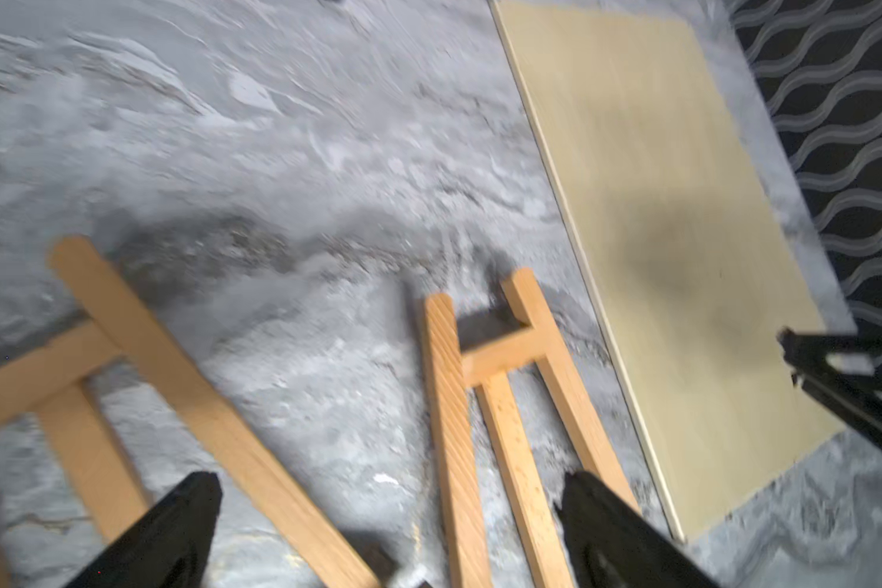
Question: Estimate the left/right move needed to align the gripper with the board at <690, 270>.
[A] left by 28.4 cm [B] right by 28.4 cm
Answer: B

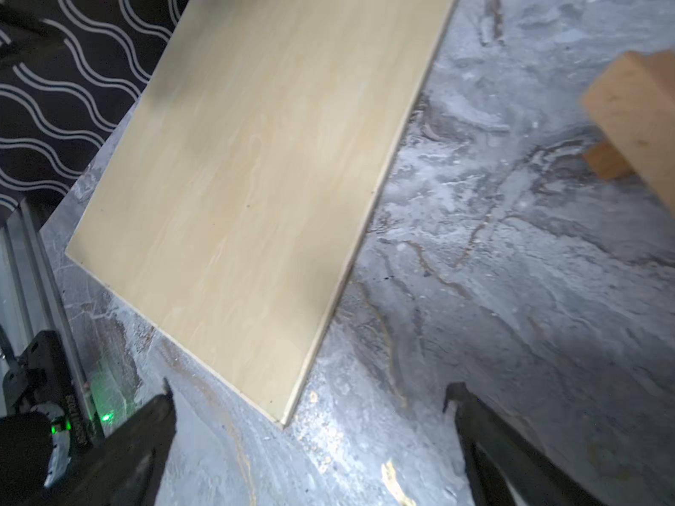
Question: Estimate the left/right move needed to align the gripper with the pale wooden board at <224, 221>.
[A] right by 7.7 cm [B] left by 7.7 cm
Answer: B

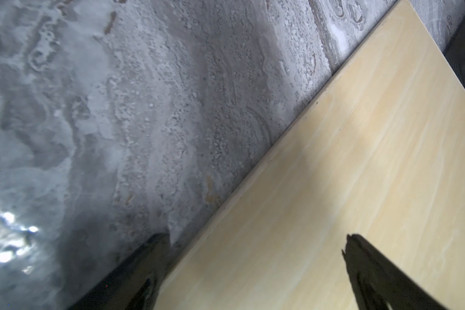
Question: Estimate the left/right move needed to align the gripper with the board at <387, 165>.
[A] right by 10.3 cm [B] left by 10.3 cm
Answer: A

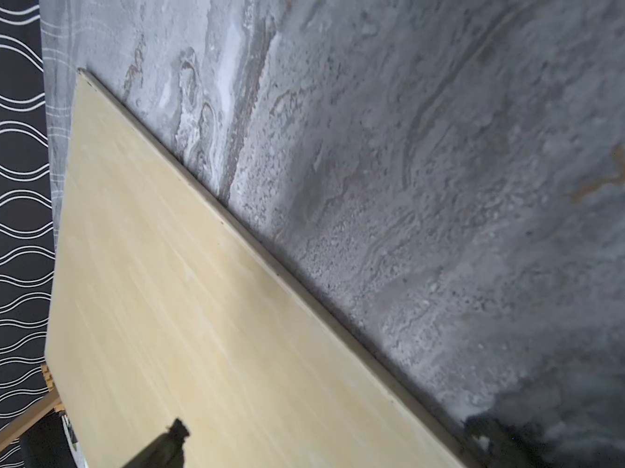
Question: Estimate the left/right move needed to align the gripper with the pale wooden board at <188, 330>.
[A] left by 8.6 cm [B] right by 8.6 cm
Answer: A

